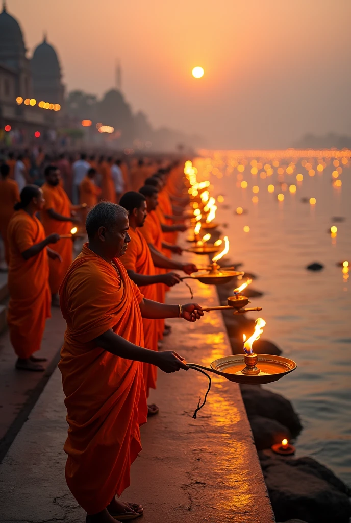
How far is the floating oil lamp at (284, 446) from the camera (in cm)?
607.0
